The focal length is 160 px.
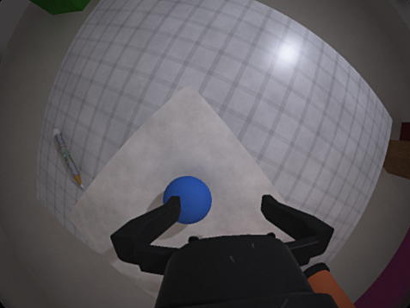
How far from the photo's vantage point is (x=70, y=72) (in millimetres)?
188

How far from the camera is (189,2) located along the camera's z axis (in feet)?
0.556

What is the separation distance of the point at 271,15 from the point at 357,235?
1.876 metres

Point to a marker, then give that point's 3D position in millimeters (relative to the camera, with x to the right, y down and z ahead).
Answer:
(66, 156), at (-234, 5, 196)

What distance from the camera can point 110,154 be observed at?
0.205 metres

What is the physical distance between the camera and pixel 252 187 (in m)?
0.203

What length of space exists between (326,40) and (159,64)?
1.276 metres

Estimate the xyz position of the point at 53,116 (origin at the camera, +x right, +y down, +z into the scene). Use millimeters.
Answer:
(-292, -70, 200)

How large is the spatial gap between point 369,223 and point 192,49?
2.040 metres

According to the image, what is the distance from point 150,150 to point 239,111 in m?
0.126

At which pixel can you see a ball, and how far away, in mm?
(189,197), 152 mm

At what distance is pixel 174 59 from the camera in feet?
0.607

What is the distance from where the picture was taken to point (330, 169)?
198 millimetres

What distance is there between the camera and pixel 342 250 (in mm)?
906

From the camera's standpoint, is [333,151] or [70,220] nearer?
[333,151]

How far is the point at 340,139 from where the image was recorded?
19.1 centimetres

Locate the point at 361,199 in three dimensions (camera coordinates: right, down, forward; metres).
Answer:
(0.329, 0.097, 0.204)

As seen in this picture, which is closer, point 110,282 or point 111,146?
point 111,146
